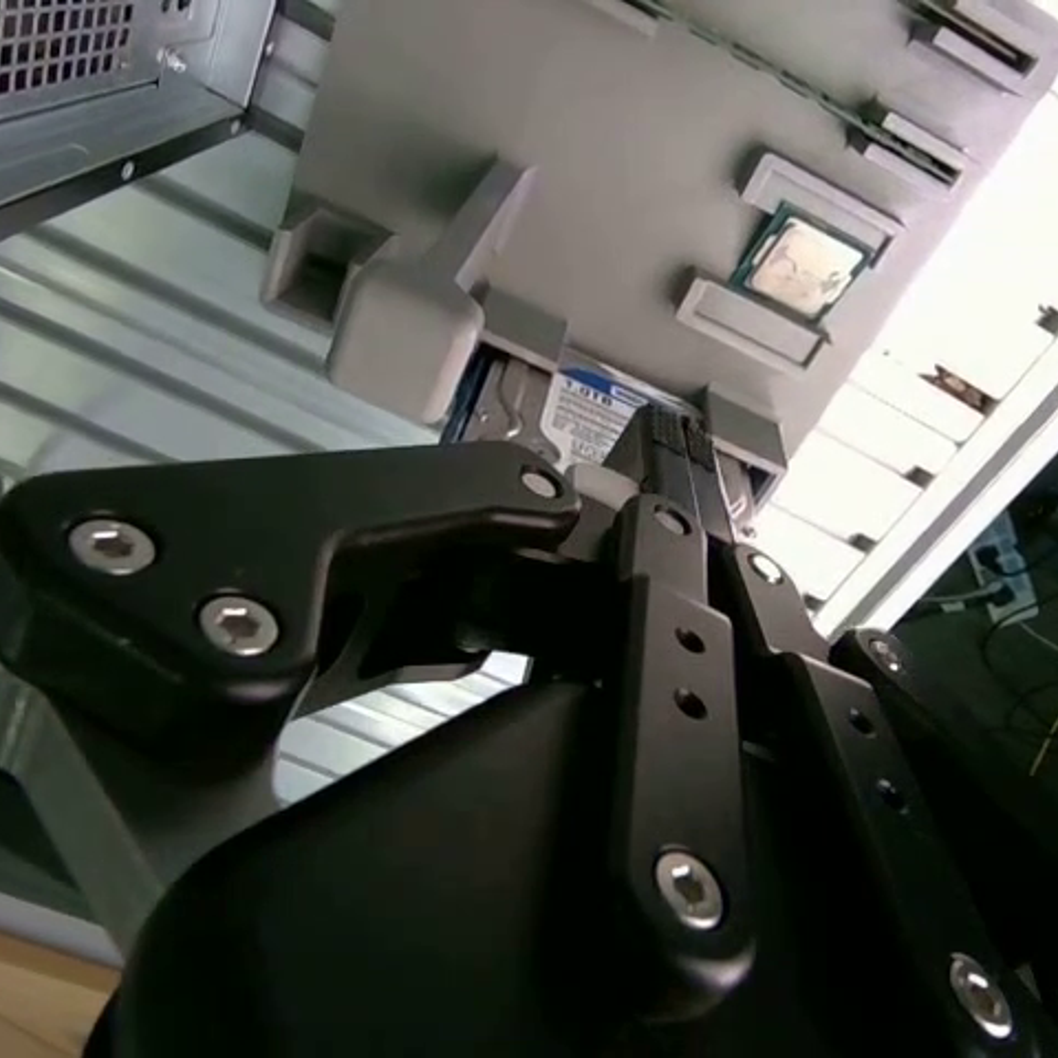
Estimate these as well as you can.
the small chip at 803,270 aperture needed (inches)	1.3
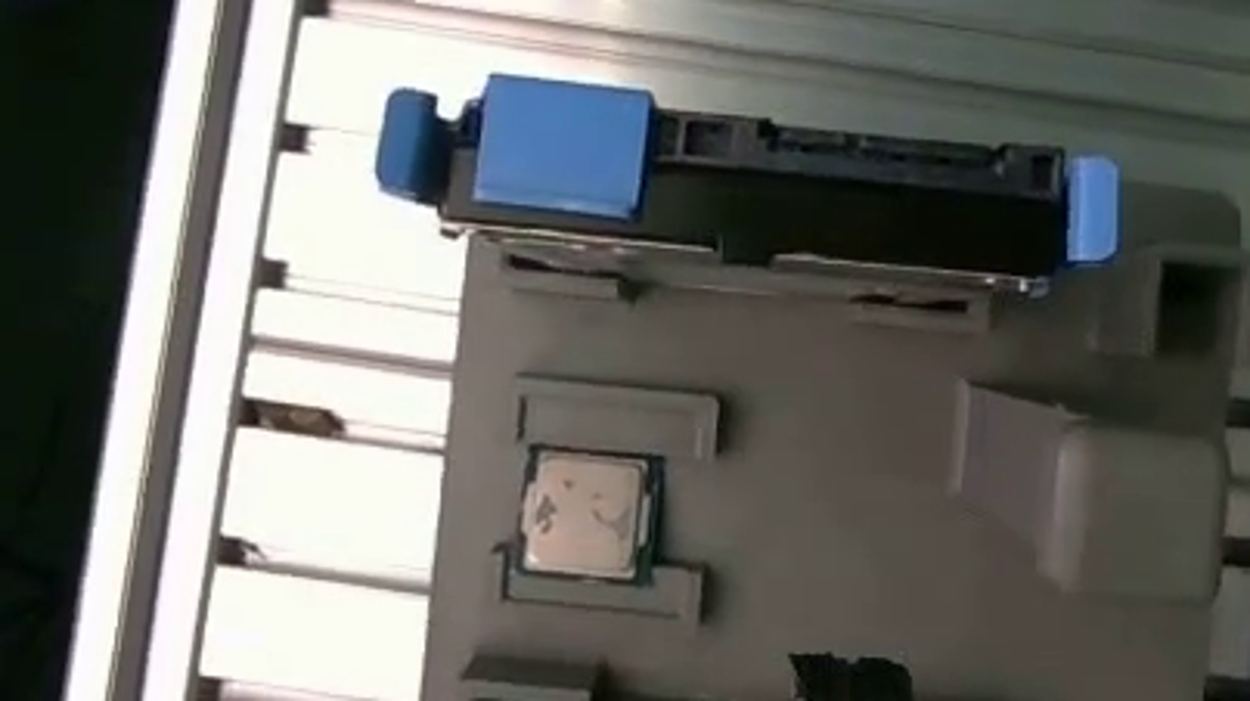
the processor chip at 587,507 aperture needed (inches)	1.4
